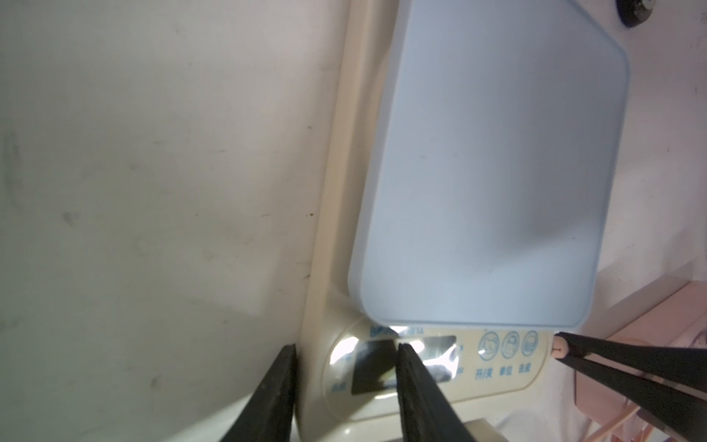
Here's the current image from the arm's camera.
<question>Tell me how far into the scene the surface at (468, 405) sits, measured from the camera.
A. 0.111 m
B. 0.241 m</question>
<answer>A</answer>
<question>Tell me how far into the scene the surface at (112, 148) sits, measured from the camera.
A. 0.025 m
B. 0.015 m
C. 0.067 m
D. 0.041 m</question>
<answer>C</answer>
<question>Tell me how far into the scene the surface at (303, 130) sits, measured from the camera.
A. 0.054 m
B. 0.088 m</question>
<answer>B</answer>
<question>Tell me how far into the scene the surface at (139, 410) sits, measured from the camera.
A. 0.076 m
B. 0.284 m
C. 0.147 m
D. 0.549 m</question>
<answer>A</answer>
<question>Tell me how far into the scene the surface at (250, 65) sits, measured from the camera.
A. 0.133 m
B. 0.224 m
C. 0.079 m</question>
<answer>C</answer>
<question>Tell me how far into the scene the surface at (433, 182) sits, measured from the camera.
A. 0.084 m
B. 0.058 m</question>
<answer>A</answer>
